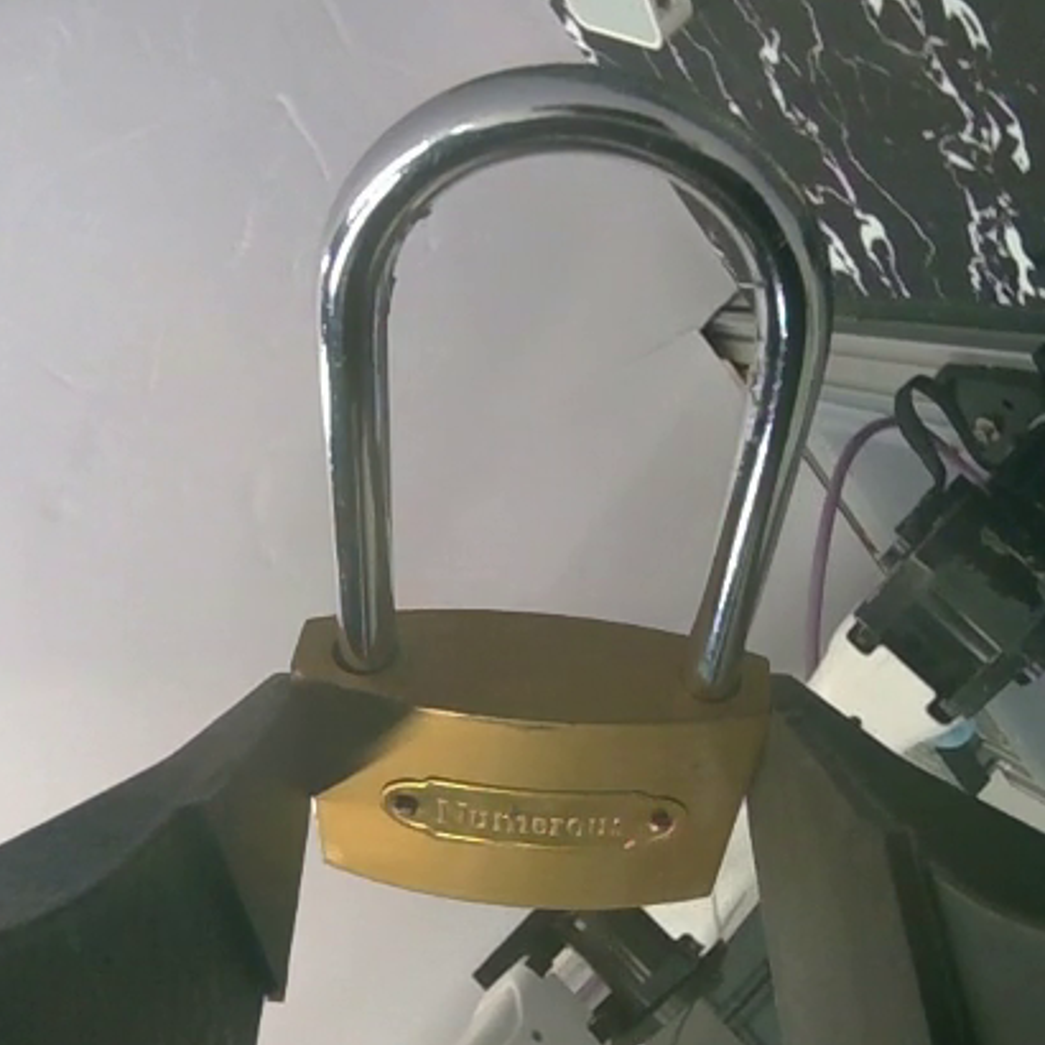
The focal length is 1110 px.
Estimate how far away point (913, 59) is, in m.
0.43
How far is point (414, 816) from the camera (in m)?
0.14
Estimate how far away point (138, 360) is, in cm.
63.8
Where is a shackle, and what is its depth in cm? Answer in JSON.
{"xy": [531, 110], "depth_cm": 10.4}
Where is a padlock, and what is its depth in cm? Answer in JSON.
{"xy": [546, 791], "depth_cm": 13.9}
